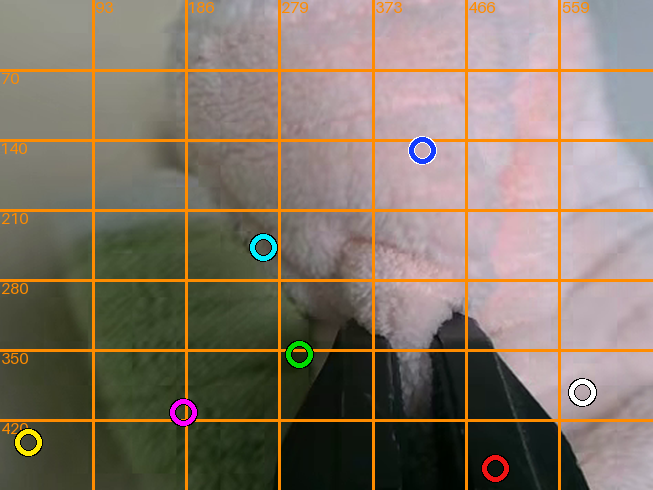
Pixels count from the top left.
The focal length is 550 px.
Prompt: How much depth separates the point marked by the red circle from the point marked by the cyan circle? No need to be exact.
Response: approximately 1 inch

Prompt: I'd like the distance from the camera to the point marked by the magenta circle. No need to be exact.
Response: approximately 4 inches

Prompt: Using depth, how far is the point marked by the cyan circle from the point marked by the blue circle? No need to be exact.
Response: approximately 1 inch

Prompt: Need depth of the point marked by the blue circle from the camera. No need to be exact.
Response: approximately 3 inches

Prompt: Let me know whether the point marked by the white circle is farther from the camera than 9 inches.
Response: no

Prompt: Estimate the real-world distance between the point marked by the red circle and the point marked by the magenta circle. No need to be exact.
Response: approximately 2 inches

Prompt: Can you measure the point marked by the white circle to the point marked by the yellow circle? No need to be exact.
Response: approximately 4 inches

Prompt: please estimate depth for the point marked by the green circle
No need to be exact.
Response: approximately 4 inches

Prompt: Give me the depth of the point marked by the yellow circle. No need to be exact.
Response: approximately 4 inches

